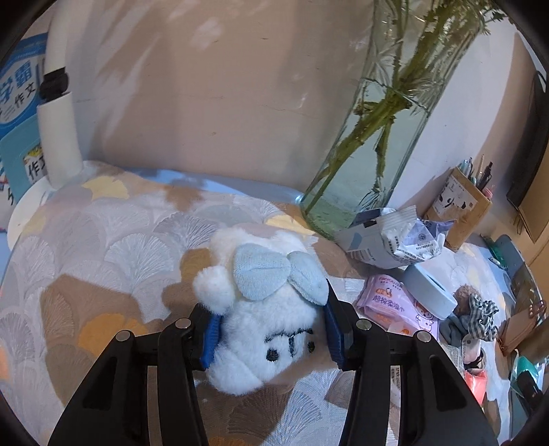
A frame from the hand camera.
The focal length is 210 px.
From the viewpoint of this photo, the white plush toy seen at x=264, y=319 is 8 centimeters away.
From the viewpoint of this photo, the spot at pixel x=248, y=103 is 19 centimeters away.
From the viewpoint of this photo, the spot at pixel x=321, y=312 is 9 centimeters away.
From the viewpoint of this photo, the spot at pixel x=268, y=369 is 7 centimeters away.
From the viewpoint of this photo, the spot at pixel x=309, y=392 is 10 centimeters away.
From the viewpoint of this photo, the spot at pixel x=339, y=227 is 20 centimeters away.
